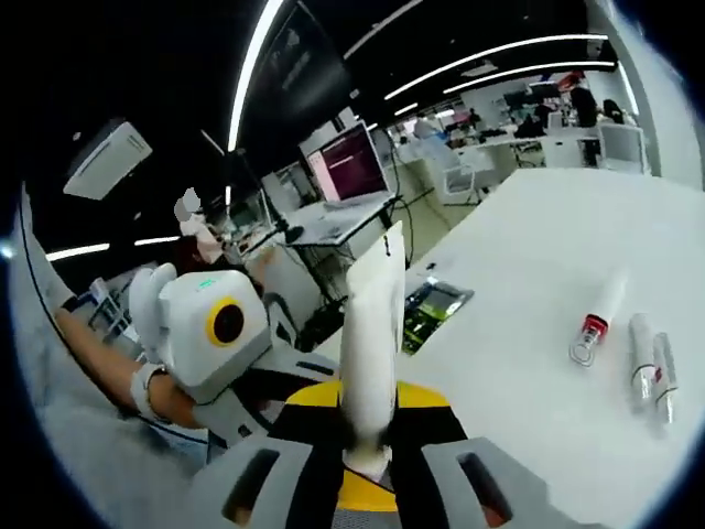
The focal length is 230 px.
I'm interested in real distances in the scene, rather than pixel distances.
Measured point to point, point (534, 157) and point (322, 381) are 4.34 m apart.
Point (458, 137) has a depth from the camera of 2.27 m.
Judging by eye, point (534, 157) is 2.73 m from the camera.
